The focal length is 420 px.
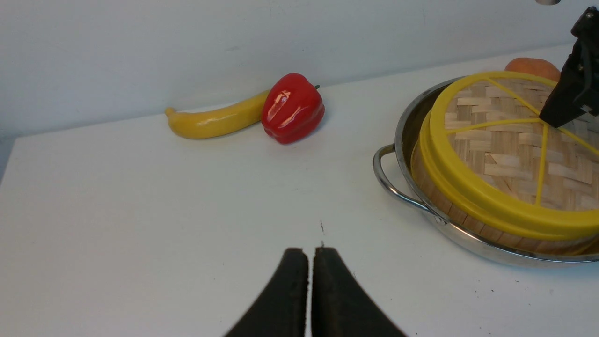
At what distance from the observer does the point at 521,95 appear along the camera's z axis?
47.8 centimetres

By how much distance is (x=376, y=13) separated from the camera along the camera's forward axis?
0.594 metres

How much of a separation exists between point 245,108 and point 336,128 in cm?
13.1

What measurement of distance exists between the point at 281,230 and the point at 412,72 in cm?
35.8

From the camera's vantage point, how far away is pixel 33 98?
584 mm

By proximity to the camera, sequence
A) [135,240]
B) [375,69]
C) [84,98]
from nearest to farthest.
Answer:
[135,240], [84,98], [375,69]

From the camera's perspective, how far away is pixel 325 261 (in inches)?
4.16

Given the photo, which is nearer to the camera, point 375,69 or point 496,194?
point 496,194

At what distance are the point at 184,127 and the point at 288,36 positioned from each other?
19.3 centimetres

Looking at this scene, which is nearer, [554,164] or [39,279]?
[554,164]

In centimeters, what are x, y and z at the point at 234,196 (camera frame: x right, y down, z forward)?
(-8.3, 2.8, 52.8)

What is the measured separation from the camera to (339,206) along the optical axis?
50.9cm

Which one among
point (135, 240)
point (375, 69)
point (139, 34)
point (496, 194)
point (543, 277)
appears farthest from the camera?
point (375, 69)

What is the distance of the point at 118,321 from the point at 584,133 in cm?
51.2

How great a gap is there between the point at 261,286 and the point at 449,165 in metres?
0.230

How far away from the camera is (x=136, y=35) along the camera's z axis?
548mm

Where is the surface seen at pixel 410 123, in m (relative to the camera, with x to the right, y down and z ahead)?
(0.131, -0.060, 0.504)

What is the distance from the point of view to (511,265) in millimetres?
448

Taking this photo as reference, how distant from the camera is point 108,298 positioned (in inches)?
17.55

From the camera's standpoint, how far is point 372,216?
19.57 inches

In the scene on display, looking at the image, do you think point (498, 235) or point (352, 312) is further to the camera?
point (498, 235)

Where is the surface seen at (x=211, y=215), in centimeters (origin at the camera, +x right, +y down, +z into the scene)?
(-10.8, 5.0, 51.1)

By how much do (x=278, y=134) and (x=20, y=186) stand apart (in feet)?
1.131
